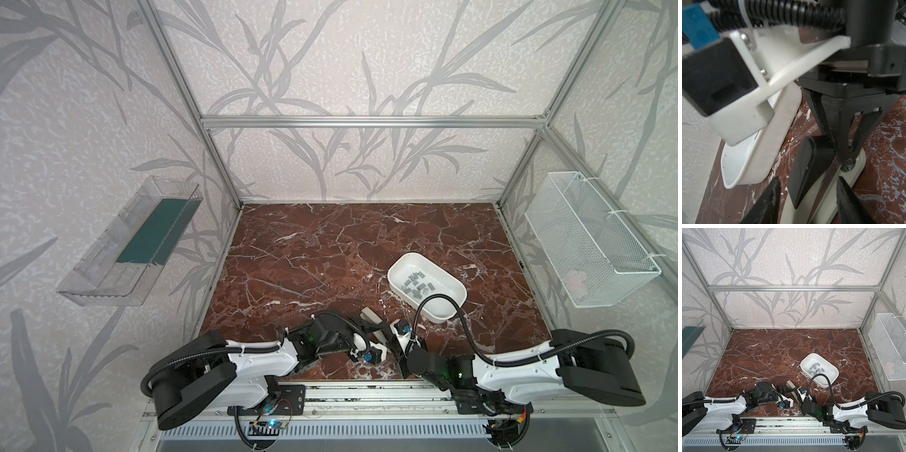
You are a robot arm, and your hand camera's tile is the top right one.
Is the fingertip distance to the stapler at (809, 164) shorter than 2 in?
=> Yes.
